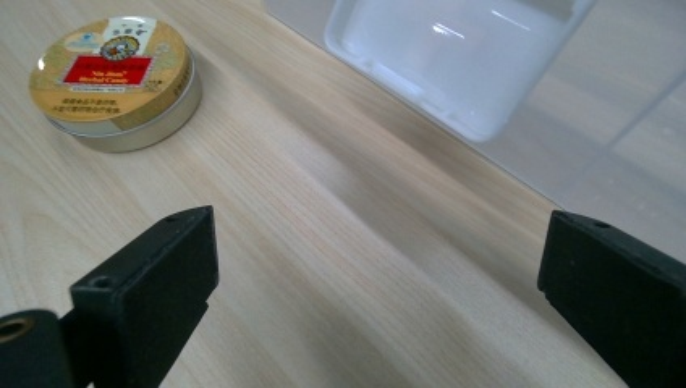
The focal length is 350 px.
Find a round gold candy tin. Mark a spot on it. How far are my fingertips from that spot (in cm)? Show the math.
Where the fingertips would meet: pixel (370, 214), depth ≈ 11.2 cm
Round gold candy tin: pixel (115, 86), depth ≈ 15.6 cm
Ahead = object depth − fingertip depth = 15.6 − 11.2 = 4.4 cm
Right of the fingertips ≈ -11.0 cm
Down from the fingertips ≈ -5.4 cm
Total distance = √(ahead² + right² + down²) = √(4.4² + (-11.0)² + (-5.4)²) = 13.0 cm
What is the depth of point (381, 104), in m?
0.178
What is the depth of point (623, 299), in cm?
6.6
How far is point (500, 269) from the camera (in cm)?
13.5
